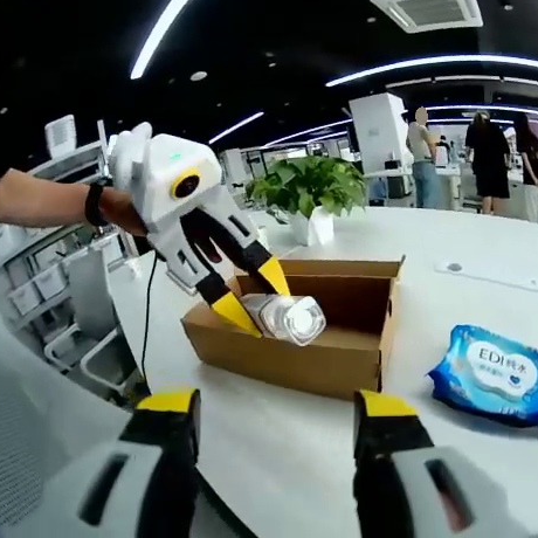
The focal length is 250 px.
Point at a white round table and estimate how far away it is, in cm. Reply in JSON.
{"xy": [289, 450], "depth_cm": 22.0}
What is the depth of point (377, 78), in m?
3.478
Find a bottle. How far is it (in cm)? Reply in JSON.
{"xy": [291, 319], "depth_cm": 15.9}
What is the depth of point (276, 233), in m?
1.068
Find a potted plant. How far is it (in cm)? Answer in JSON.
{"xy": [308, 190], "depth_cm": 69.0}
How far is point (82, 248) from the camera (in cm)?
170.1
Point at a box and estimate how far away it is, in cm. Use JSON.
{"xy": [277, 358], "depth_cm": 28.3}
